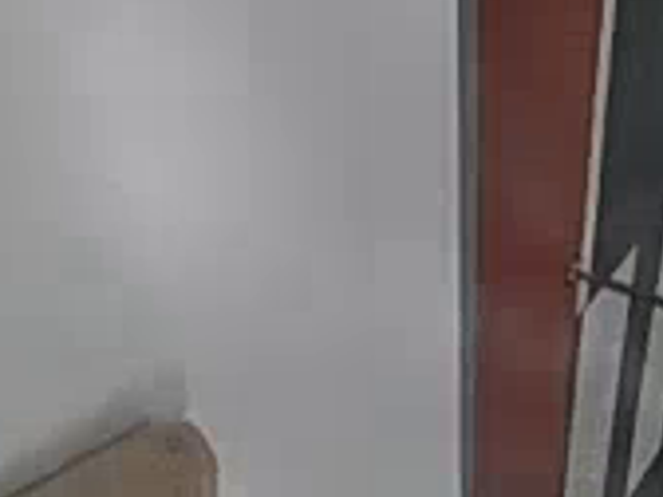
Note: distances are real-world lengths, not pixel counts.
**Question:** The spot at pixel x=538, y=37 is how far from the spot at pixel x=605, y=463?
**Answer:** 2.76 m

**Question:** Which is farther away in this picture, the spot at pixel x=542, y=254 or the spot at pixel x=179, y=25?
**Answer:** the spot at pixel x=542, y=254

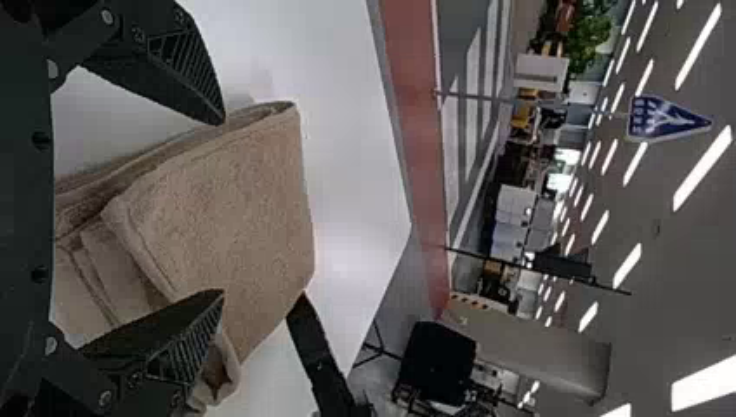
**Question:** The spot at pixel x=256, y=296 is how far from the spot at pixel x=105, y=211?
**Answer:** 0.14 m

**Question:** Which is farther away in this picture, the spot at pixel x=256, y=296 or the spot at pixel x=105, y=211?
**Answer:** the spot at pixel x=256, y=296

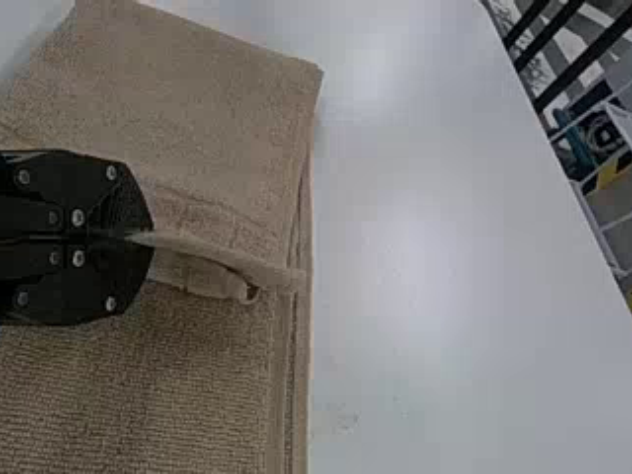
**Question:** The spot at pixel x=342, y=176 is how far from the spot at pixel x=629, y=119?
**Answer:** 2.04 m

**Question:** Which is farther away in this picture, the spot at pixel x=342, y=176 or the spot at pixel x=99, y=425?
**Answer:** the spot at pixel x=342, y=176

